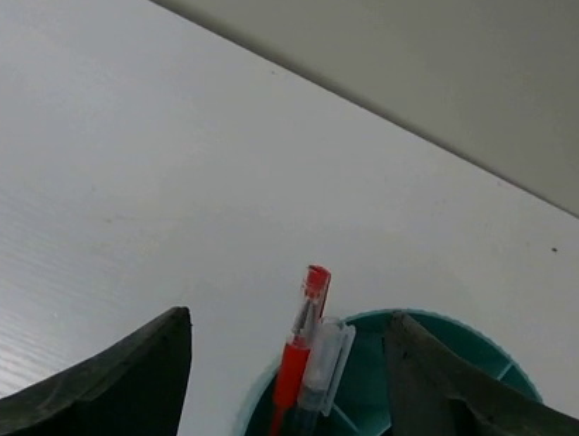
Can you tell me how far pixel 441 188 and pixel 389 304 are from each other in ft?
0.294

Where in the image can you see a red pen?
(295, 371)

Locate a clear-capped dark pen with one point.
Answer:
[327, 366]

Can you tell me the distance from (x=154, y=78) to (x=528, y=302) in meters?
0.286

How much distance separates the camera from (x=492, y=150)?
0.360m

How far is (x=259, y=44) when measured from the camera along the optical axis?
1.225ft

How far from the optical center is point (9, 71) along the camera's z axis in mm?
349

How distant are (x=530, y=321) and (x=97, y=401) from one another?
0.333 meters

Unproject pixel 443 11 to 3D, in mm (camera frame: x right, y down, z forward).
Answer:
(77, -102, 279)

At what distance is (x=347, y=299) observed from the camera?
34.0 centimetres

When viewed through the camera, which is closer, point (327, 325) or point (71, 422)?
point (71, 422)

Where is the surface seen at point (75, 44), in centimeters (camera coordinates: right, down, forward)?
(-13.6, -11.0, 36.2)

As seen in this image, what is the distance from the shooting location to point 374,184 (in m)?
0.367

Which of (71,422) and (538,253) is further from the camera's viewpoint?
(538,253)

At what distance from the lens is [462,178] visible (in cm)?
37.9

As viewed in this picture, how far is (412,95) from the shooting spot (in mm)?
348

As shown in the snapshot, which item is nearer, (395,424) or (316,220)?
(395,424)

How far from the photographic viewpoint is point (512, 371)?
246 millimetres

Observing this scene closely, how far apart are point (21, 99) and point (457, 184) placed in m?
0.284
